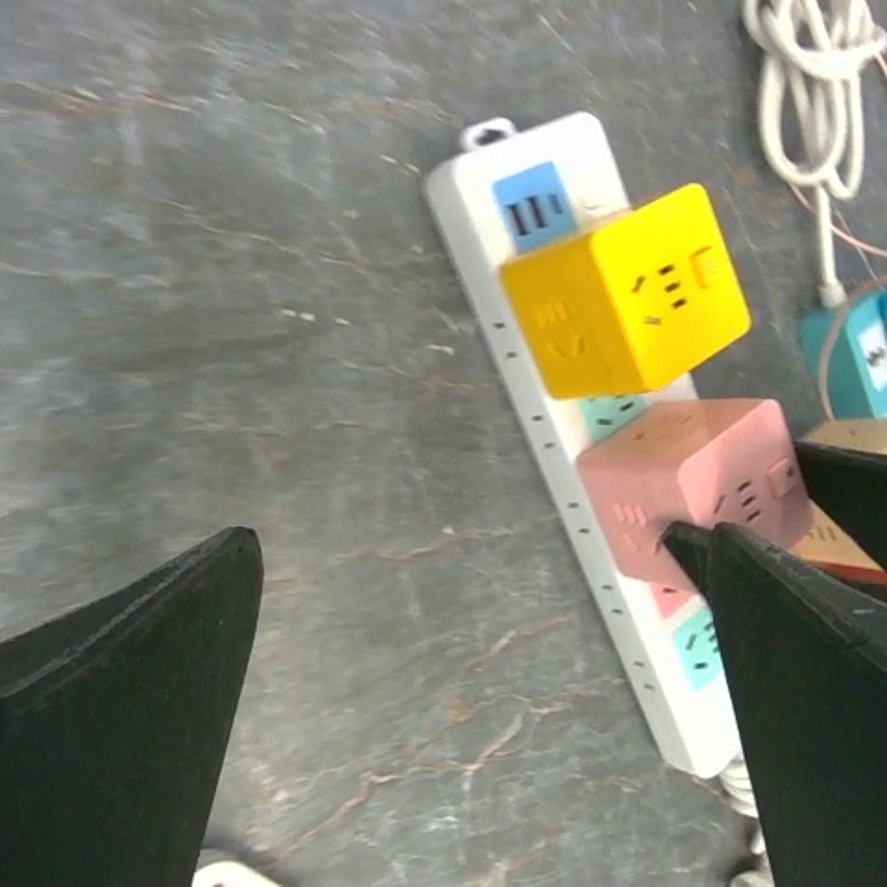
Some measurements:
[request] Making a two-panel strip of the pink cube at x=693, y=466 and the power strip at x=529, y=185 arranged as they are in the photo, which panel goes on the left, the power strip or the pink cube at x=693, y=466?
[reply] the power strip
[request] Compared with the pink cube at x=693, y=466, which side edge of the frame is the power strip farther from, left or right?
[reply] right
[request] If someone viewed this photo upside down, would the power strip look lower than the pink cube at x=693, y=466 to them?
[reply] yes
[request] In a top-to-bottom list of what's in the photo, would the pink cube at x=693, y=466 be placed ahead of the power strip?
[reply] no
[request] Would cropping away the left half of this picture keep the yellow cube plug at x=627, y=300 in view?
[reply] yes
